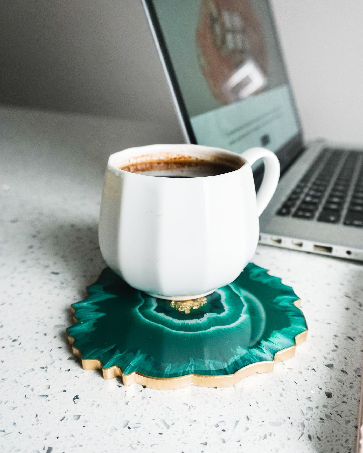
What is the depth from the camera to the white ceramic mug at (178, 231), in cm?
27.1
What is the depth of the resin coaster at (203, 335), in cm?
27.4
